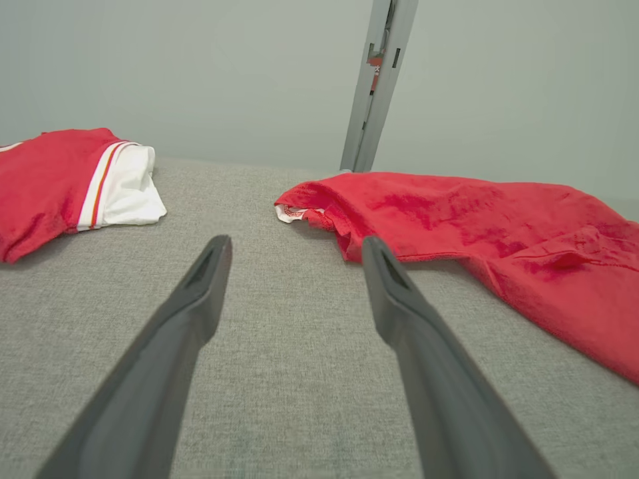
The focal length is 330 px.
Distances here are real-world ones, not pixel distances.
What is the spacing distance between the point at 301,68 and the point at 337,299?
1.724 feet

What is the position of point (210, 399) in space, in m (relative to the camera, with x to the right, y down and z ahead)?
(-0.059, 0.087, 0.171)

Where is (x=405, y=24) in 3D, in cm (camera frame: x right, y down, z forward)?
(15.9, -39.8, 59.4)

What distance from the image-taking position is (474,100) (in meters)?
0.70

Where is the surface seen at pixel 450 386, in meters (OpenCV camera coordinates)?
(0.025, 0.028, 0.064)

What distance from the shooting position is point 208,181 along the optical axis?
1.162ft

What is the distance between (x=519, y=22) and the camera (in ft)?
2.03

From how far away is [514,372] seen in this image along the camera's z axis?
219mm

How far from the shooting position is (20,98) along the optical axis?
54.3cm

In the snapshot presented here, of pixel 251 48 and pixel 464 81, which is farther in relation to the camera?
pixel 464 81

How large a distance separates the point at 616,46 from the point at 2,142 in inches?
50.51

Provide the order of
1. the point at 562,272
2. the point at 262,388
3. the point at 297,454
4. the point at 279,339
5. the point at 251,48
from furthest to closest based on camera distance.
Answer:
the point at 251,48 → the point at 562,272 → the point at 279,339 → the point at 262,388 → the point at 297,454

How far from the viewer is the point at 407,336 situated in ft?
0.25

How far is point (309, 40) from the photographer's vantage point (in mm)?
581

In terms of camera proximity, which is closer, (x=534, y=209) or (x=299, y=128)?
(x=534, y=209)

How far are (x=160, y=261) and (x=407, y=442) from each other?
0.662 feet

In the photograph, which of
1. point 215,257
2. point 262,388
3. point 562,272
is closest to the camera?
point 215,257

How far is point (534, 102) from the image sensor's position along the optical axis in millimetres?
721

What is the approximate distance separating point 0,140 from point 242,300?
74.2 cm

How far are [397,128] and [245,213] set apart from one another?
51.7cm

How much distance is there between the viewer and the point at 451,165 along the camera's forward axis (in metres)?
0.79

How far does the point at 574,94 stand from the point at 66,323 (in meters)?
0.96

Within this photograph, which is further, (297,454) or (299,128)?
(299,128)
